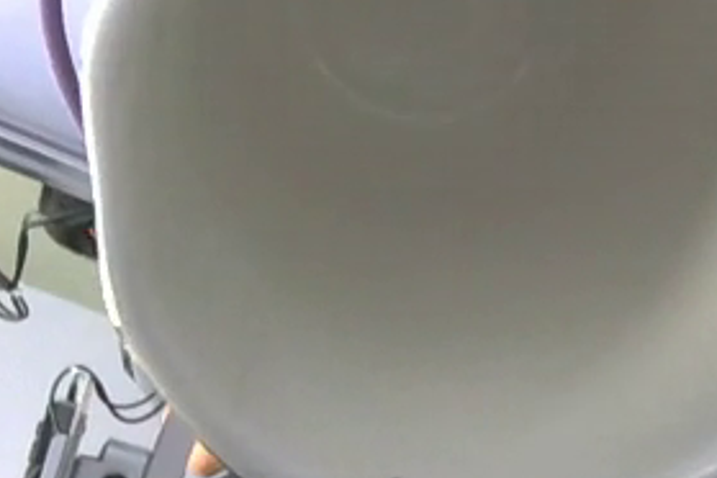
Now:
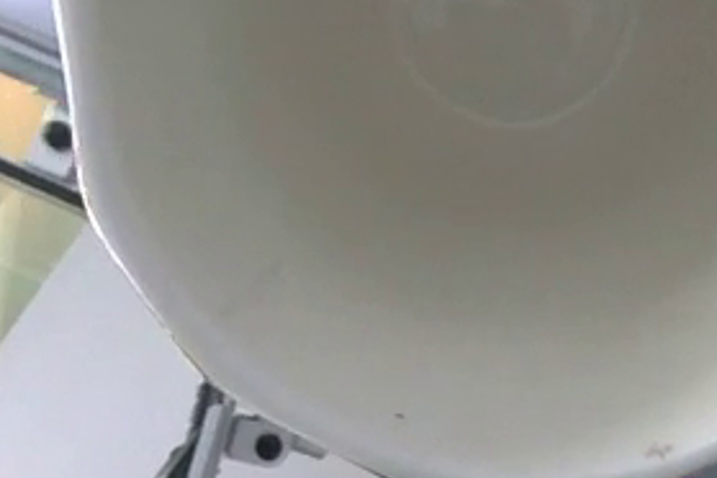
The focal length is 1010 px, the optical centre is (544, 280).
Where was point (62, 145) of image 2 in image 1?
out of view
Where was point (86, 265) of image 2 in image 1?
out of view
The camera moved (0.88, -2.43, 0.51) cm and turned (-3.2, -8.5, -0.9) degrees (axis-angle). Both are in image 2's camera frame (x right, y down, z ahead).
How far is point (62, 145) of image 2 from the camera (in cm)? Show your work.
Same point in image 1: out of view, so can't triangulate
Estimated depth ≈ 80.2 cm
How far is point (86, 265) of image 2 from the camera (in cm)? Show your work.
Same point in image 1: out of view, so can't triangulate
Estimated depth ≈ 270.7 cm
